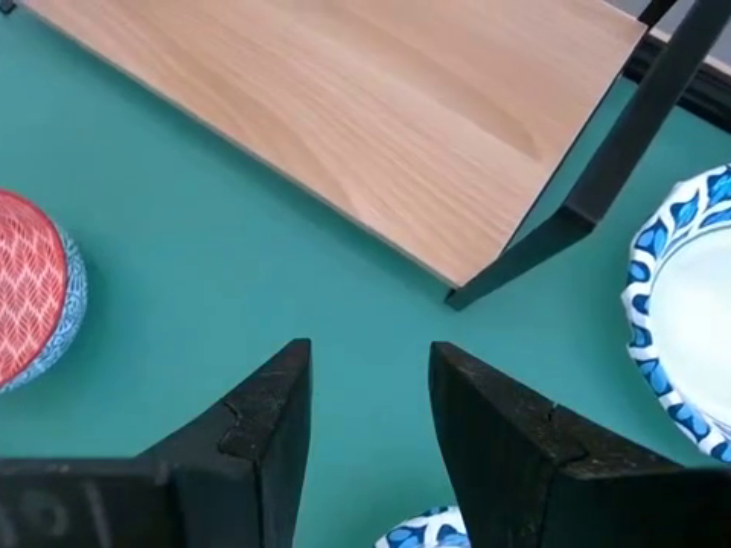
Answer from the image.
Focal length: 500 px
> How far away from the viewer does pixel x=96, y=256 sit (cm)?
The estimated depth of pixel x=96, y=256 from the camera is 32.2 cm.
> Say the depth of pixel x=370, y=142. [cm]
The depth of pixel x=370, y=142 is 29.5 cm.
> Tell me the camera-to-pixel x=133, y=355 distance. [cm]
Pixel x=133, y=355 sits 30.8 cm from the camera.
